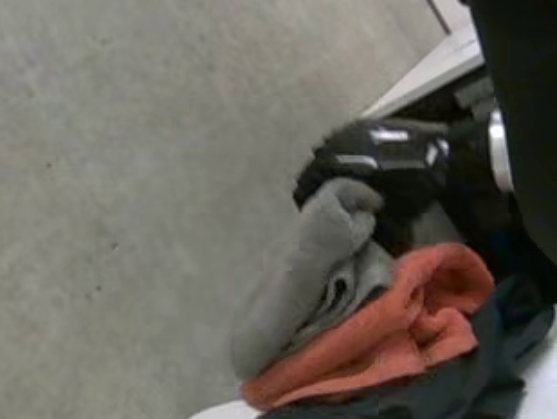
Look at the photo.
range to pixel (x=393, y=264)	0.593 meters
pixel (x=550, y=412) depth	0.545 meters
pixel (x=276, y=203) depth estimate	1.346 meters
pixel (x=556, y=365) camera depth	0.600 meters
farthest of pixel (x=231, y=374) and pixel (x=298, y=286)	pixel (x=231, y=374)
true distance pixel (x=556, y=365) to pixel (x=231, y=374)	0.563 meters
